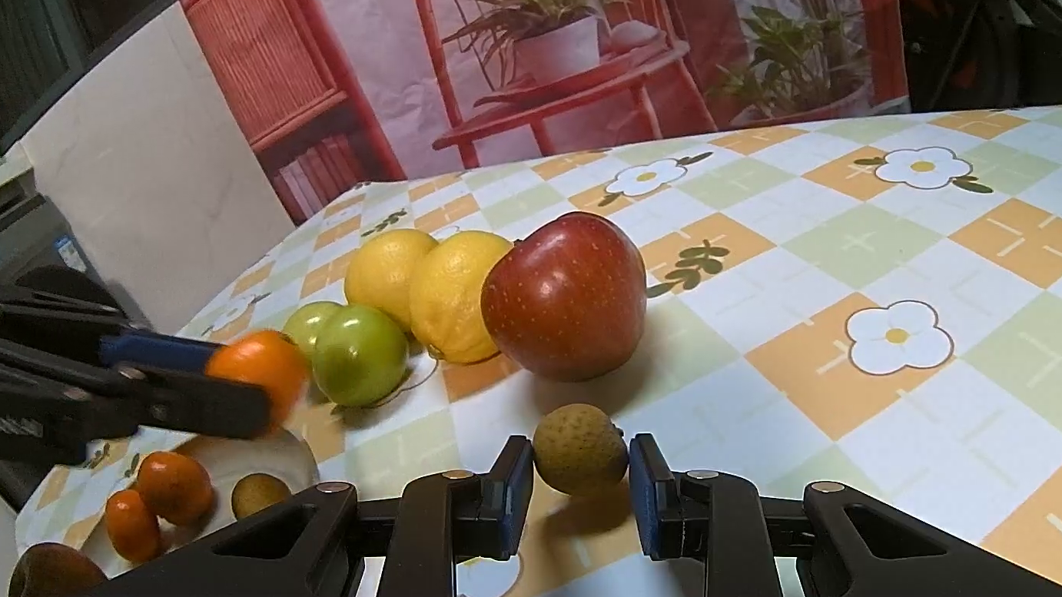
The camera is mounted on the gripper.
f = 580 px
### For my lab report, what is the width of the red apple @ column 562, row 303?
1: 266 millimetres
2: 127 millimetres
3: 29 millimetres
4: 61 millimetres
4

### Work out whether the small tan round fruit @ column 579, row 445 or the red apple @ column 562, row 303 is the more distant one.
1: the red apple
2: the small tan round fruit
1

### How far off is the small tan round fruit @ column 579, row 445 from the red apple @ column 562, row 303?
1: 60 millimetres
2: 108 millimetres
1

